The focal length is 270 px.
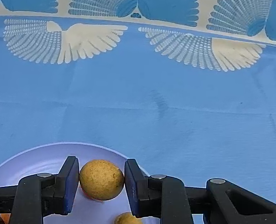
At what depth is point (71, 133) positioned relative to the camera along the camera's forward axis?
348 mm

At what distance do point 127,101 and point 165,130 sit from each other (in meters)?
0.076

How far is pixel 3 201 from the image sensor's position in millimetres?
81

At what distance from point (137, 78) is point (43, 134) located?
0.182 meters

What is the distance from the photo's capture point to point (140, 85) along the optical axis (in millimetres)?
430

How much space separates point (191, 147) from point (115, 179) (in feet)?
0.735

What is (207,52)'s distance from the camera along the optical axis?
20.36 inches

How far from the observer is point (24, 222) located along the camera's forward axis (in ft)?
0.209

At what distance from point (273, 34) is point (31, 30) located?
0.570 meters

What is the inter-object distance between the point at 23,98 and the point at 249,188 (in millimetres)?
348

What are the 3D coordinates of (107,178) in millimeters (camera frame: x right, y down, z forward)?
(-15, 33, 130)

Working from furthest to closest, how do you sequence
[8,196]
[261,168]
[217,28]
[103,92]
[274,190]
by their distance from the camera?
[217,28] → [103,92] → [261,168] → [274,190] → [8,196]

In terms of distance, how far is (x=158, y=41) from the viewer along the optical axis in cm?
52.8

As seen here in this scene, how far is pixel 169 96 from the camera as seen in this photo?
413mm

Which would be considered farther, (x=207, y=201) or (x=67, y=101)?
(x=67, y=101)

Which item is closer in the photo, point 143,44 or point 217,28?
point 143,44

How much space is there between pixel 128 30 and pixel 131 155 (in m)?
0.311

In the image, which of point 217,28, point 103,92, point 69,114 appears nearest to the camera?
point 69,114

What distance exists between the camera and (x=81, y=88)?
0.417 m

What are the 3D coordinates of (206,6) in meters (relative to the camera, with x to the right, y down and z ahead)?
(0.156, -0.230, 0.547)

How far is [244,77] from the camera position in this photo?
46.4 cm

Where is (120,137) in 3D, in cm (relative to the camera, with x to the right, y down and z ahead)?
(-2.3, 3.3, 34.8)

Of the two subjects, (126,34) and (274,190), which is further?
(126,34)
